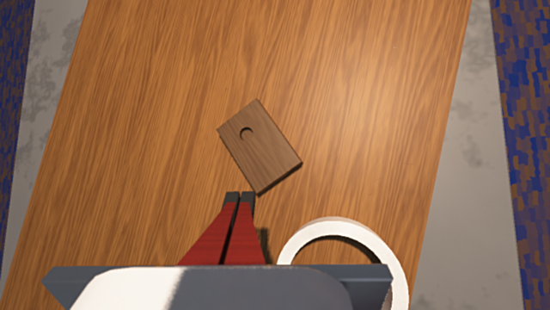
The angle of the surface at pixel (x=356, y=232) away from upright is 89 deg.
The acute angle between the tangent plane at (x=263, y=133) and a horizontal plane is 0 deg.
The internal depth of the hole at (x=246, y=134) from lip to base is 0.005 m.
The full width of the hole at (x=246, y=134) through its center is 0.013 m.
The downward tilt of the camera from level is 75 deg.
